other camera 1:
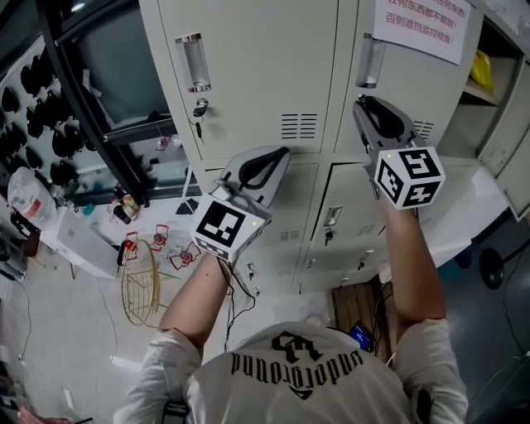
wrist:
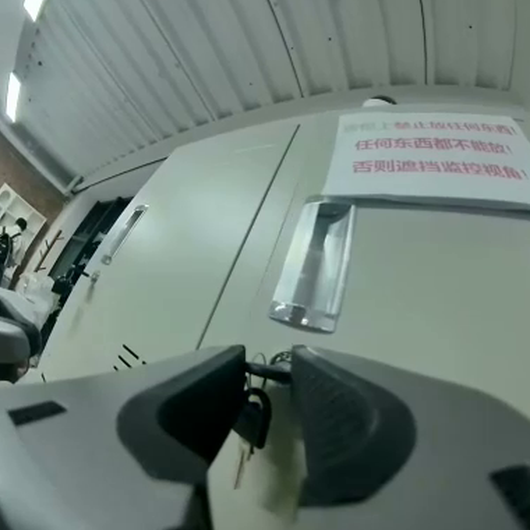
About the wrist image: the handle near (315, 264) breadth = 4.2 centimetres
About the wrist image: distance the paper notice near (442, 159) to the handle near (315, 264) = 14.6 centimetres
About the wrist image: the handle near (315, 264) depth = 13.9 centimetres
